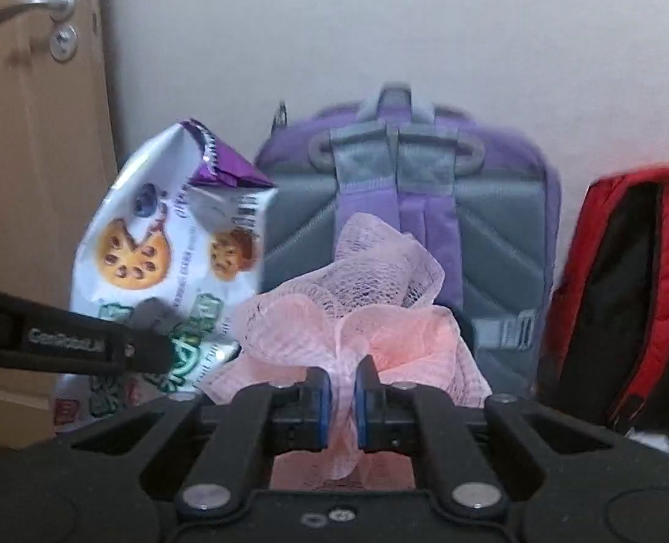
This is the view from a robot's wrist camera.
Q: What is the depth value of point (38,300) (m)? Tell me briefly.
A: 0.741 m.
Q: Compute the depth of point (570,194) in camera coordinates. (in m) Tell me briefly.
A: Its depth is about 0.528 m.
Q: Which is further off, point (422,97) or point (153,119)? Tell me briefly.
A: My answer is point (153,119).
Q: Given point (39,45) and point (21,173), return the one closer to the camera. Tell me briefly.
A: Point (39,45) sits closer.
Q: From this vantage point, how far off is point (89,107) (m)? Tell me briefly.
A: Somewhere near 0.579 m.
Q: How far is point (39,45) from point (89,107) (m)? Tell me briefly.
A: Close to 0.145 m.
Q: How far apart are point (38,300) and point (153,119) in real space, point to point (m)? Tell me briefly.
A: Around 0.413 m, point to point.
